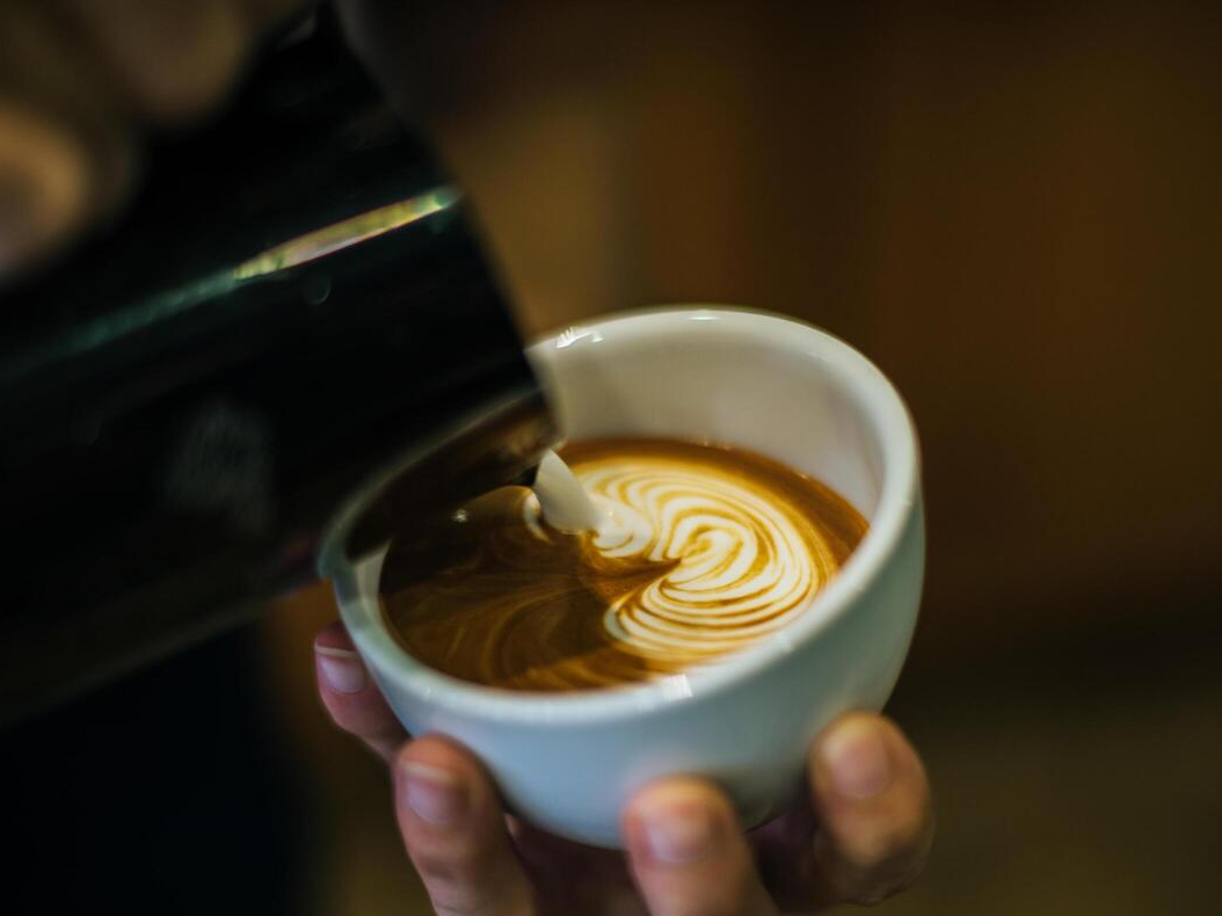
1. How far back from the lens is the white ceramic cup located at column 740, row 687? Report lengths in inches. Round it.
About 10 inches.
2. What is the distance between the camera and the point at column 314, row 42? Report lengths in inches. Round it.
About 10 inches.
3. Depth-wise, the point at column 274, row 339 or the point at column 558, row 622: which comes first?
The point at column 274, row 339.
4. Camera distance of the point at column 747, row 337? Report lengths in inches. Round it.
About 13 inches.
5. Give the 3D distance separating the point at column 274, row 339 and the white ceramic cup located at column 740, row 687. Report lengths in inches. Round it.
About 3 inches.
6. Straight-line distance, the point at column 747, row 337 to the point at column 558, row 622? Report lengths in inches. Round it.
About 2 inches.
